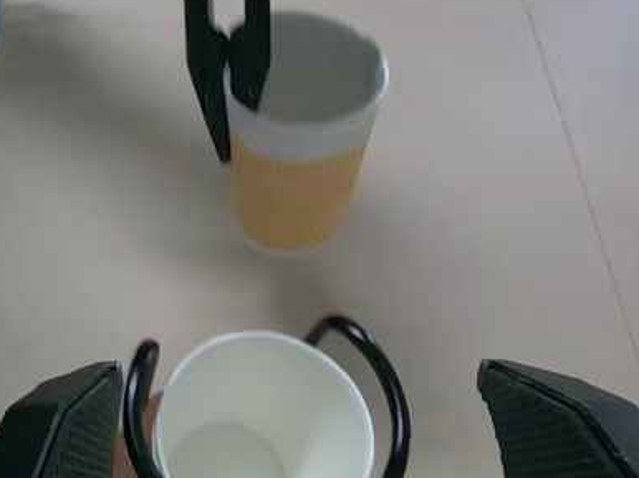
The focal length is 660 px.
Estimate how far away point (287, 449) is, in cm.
28.4
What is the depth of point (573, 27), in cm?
52.0
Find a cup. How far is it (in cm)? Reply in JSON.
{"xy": [300, 144], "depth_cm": 27.6}
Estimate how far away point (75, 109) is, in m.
0.387
